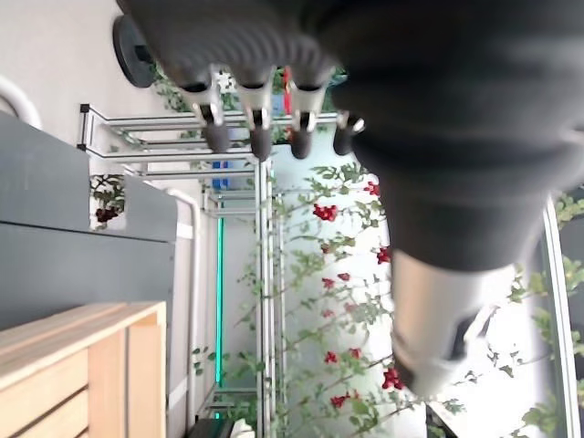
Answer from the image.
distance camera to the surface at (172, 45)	8.4 cm
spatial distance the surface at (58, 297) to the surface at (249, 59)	50.1 cm
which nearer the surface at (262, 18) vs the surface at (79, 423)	The surface at (262, 18)
